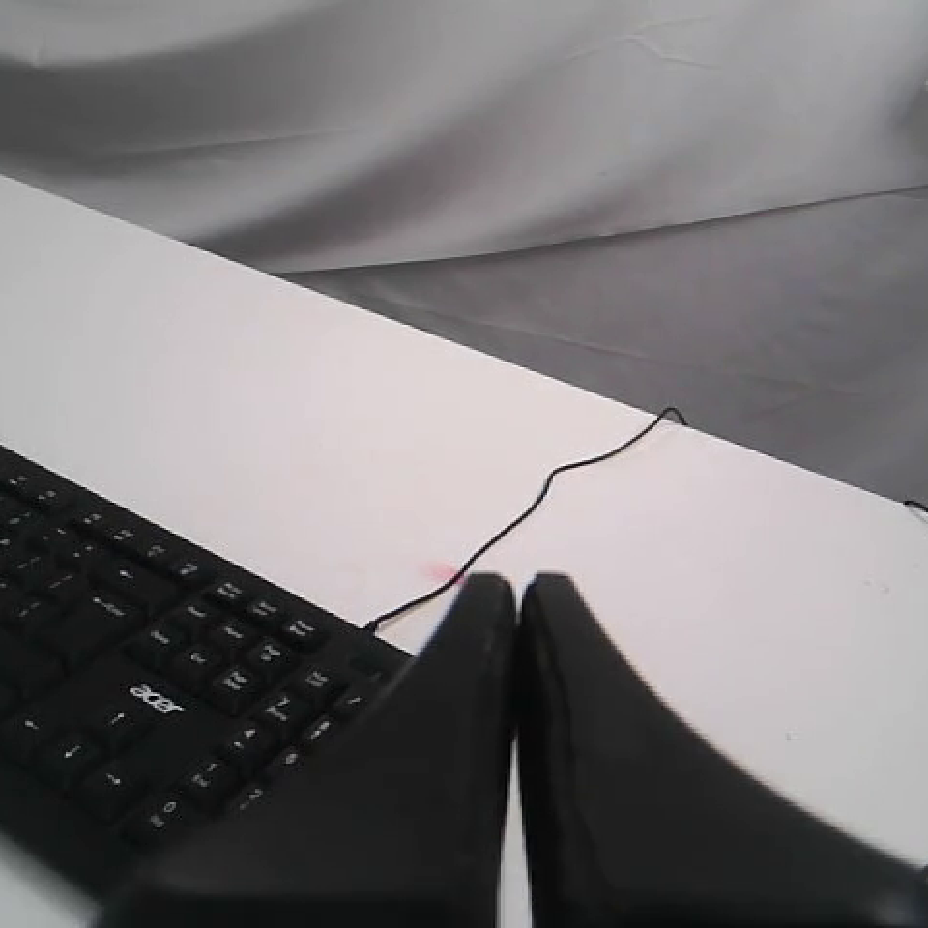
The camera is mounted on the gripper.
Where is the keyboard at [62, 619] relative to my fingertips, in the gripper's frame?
172 millimetres to the left, then 129 millimetres down, then 226 millimetres forward

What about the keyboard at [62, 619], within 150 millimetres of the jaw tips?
Nope

